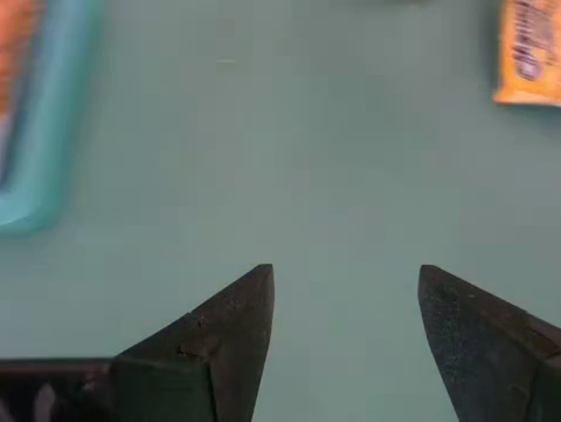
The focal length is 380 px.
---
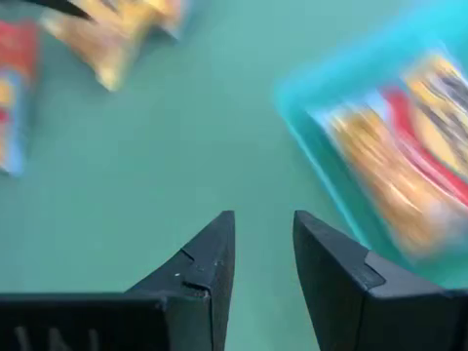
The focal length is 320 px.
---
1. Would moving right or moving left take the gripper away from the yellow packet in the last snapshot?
left
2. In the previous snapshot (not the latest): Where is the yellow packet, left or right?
right
